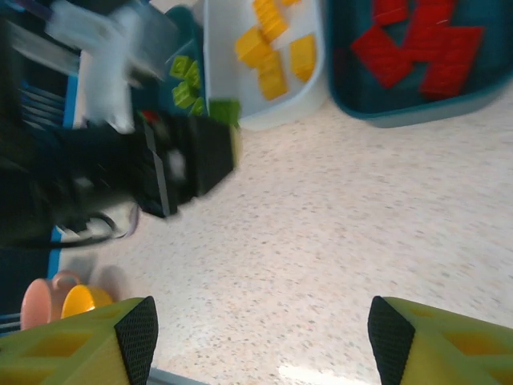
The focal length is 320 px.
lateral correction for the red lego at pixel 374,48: right
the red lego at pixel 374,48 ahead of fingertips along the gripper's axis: 0.30 m
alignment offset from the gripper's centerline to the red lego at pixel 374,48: right 0.12 m, up 0.07 m
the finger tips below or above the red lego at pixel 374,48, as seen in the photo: below
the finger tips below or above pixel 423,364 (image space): above
